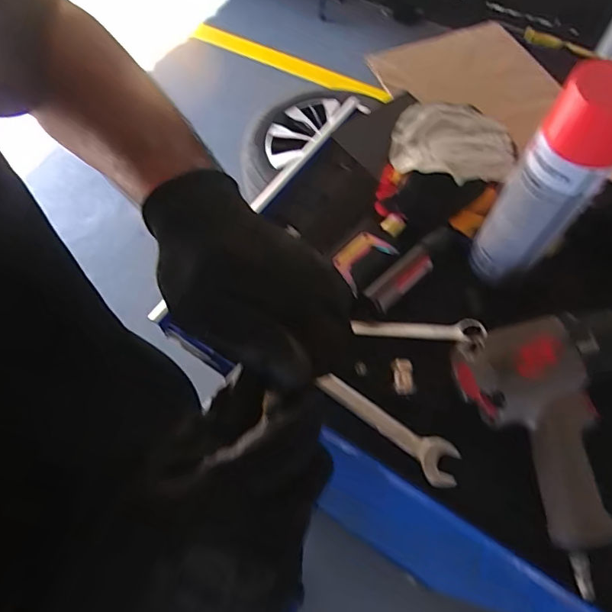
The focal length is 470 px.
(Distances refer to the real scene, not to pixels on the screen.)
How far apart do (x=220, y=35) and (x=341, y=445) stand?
2525mm

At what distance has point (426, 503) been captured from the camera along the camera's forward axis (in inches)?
16.19

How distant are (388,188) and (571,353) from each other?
273 mm

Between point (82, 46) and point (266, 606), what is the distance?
0.351 meters

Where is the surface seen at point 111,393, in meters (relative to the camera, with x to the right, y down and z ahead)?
(-0.145, 0.064, 0.361)

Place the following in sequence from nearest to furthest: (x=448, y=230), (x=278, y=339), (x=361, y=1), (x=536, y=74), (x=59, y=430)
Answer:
1. (x=278, y=339)
2. (x=59, y=430)
3. (x=448, y=230)
4. (x=536, y=74)
5. (x=361, y=1)

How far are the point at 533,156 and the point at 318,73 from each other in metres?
2.038

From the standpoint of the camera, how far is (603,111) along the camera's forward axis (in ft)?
1.011

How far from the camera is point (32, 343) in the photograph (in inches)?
13.67

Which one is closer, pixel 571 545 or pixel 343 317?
pixel 571 545

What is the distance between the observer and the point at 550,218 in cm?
39.9

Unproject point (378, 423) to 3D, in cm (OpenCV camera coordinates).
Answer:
(6.7, 10.6, 43.5)

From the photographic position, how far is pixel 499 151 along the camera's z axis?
57.8cm

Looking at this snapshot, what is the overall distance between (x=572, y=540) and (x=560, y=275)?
29.6cm

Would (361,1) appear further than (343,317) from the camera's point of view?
Yes

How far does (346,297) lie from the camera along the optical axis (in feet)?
1.555

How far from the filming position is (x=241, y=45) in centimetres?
227.2

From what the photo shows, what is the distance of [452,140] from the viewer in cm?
58.3

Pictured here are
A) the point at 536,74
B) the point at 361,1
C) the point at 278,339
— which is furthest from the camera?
the point at 361,1

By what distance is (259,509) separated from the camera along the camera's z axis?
198mm

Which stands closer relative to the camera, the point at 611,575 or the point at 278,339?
the point at 278,339

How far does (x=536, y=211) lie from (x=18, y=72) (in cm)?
41.5

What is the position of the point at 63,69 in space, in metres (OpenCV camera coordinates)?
(-0.166, -0.162, 0.313)
